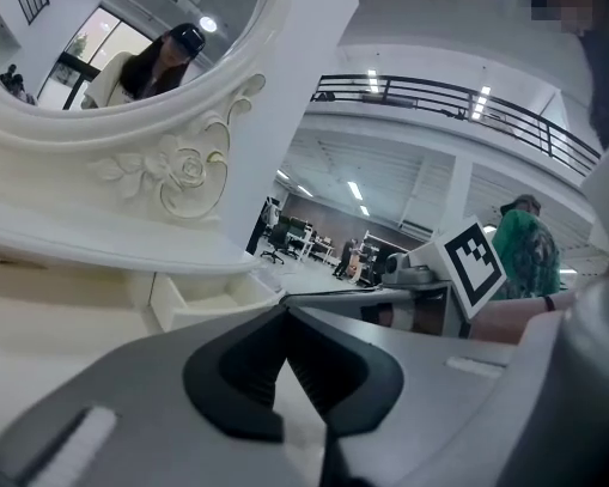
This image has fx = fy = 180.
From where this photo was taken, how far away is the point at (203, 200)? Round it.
Measured from the camera, the point at (203, 200) is 11 in away.
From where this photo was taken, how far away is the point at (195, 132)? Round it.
Measured from the camera, the point at (195, 132) is 9 in away.
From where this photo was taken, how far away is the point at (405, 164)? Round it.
Measured from the camera, the point at (405, 164) is 106 in away.
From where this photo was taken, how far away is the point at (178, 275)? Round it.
Measured from the camera, the point at (178, 275) is 7 in away.
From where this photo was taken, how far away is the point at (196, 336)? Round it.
Measured from the camera, the point at (196, 336) is 3 in away.
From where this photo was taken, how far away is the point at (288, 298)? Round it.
Measured from the camera, the point at (288, 298) is 6 in away.
